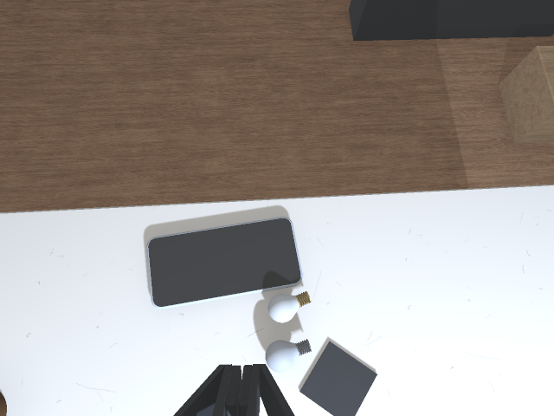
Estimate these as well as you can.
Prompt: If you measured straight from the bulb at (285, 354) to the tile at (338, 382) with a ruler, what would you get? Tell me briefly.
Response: It's about 6.1 cm.

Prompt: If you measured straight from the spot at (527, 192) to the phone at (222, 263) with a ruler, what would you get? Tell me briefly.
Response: It's about 33.1 cm.

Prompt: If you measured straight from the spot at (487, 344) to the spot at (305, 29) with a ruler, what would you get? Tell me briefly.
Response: It's about 146.3 cm.

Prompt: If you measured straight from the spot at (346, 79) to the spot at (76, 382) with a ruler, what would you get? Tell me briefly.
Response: It's about 140.9 cm.

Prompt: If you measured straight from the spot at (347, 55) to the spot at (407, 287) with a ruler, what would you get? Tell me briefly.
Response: It's about 135.3 cm.

